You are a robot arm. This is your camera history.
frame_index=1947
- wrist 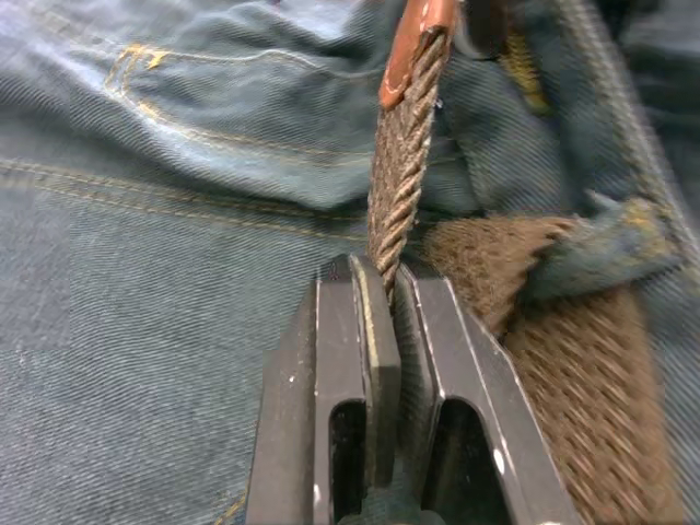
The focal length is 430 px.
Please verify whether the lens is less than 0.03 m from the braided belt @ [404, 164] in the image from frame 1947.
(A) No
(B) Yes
A
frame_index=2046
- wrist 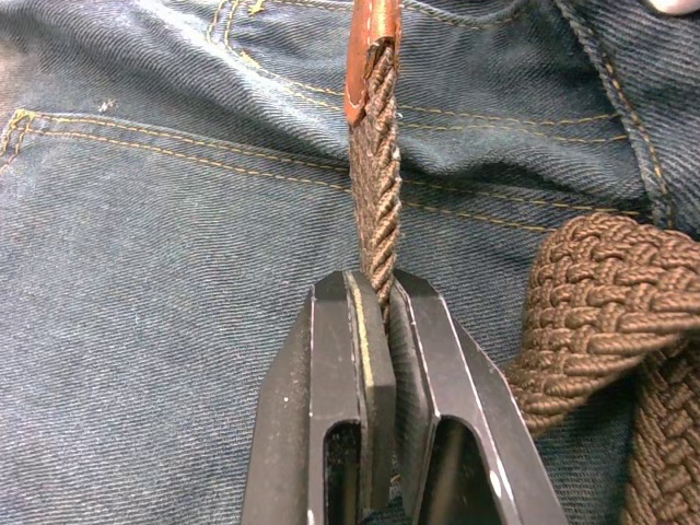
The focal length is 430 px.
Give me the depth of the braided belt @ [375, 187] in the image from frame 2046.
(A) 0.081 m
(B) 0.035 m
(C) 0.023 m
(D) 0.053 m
A
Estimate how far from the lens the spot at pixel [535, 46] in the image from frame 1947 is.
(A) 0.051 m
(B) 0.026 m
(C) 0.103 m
C
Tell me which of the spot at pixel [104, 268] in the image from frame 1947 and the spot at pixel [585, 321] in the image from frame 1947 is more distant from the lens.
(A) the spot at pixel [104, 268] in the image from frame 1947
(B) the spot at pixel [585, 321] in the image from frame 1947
A
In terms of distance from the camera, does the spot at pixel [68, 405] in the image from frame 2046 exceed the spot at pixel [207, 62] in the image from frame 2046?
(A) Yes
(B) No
B
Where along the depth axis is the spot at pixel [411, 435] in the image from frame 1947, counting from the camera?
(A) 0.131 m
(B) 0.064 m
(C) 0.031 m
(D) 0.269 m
B
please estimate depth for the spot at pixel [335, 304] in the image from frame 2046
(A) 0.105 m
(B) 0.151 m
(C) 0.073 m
C
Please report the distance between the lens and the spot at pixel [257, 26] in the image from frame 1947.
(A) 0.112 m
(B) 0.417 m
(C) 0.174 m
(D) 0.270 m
C
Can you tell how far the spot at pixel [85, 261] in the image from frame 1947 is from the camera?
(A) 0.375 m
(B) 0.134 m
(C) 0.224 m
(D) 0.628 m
B
